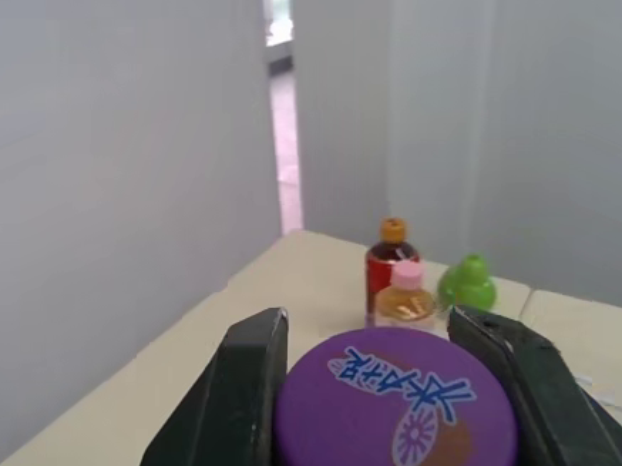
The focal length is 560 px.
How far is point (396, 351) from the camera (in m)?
0.08
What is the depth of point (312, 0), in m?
0.89
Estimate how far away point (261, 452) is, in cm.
6.2
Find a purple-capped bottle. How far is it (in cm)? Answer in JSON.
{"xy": [396, 433], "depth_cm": 6.7}
